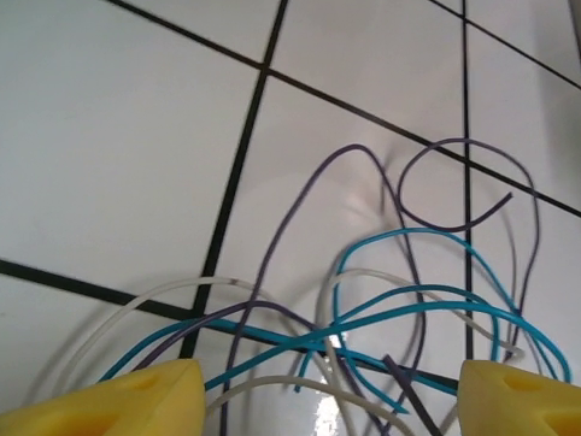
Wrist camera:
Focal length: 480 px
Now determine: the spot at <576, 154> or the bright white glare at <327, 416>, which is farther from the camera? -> The spot at <576, 154>.
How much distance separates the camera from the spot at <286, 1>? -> 20.5 centimeters.
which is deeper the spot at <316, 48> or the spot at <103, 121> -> The spot at <316, 48>.
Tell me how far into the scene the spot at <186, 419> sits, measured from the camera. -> 8.8 centimeters.
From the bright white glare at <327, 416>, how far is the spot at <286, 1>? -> 16.6 centimeters.
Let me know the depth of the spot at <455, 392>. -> 16.3 centimeters.
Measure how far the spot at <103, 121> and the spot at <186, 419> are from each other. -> 10.0 centimeters.
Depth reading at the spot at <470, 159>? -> 21.5 centimeters.
